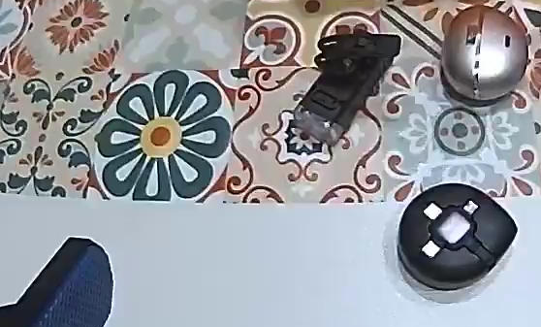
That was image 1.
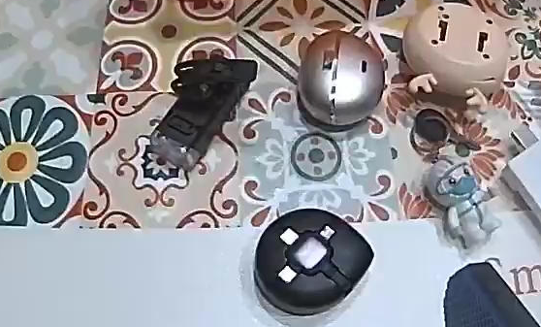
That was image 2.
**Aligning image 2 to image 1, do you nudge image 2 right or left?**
right

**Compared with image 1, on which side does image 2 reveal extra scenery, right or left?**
right

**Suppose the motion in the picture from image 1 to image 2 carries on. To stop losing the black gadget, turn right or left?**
left

